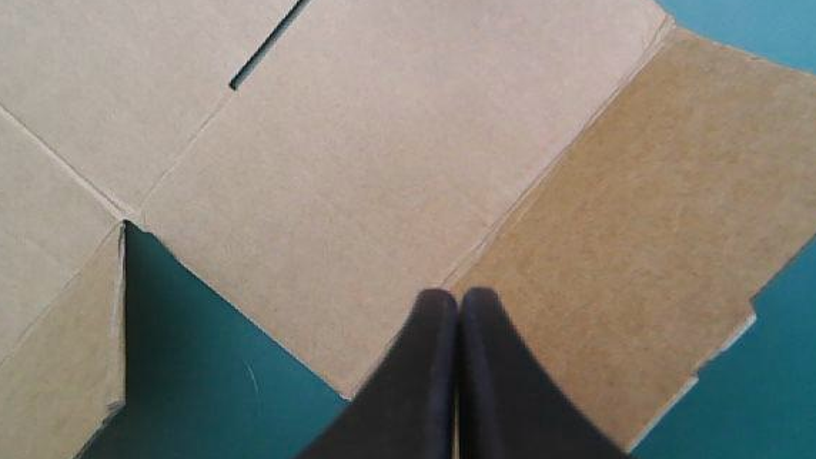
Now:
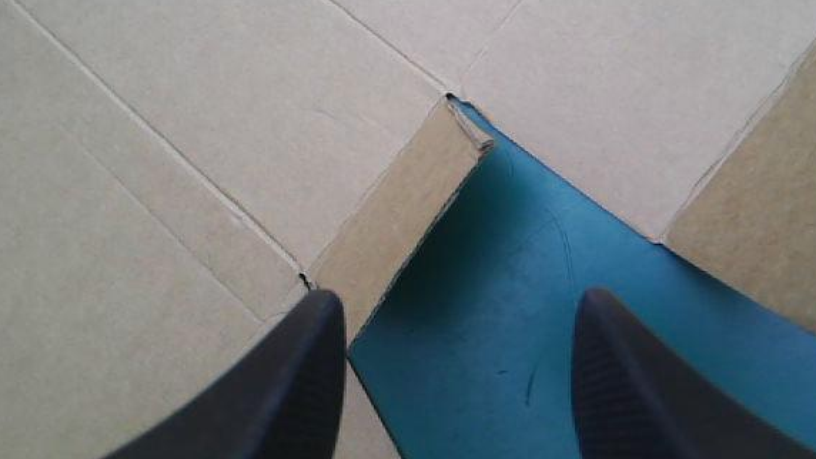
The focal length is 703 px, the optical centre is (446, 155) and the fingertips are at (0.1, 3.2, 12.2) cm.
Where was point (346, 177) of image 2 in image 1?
[3, 308]
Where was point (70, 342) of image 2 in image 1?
out of view
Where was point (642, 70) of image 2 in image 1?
[347, 205]
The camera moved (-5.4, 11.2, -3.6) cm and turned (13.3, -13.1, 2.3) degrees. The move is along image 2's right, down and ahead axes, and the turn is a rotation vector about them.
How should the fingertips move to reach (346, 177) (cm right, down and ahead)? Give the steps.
Same point in image 1: (3, 308)
Lens distortion: small
With the camera's turn undone = (3, 308) rotated by (-13.3, 13.1, -2.3) degrees = (187, 479)
Disparity in y = 479 − 177 = 302 px
Pixels from centre = 479 − 155 = 324 px
Depth = (focal length × move down − pixels from centre × move ahead) / disparity = (703 × 11.2 − 324 × (-3.6)) / 302 = (7873.6 − (-1166.4)) / 302 = 9040 / 302 = 29.9 cm
Right of the camera = (x − centre x) × depth / focal length = (346 − 446) × 29.9 / 703 = -4.3 cm
Down from the camera = (y − centre y) × depth / focal length = (177 − 155) × 29.9 / 703 = 0.9 cm
From the fingertips = (right, down, depth) − fingertips = (-4.3, 0.9, 29.9) − (0.1, 3.2, 12.2) = (-4.4, -2.3, 17.7) cm
Between the fingers? no
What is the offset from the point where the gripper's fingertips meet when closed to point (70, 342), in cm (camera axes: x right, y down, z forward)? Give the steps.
Same point in image 1: out of view, so can't triangulate
Depth by eye ≈ 32.3 cm
Right of the camera ≈ -17.1 cm
Down from the camera ≈ 8.5 cm
From the fingertips = (right, down, depth) − fingertips = (-17.1, 8.5, 32.3) − (0.1, 3.2, 12.2) = (-17.2, 5.3, 20.1) cm
Between the fingers? no
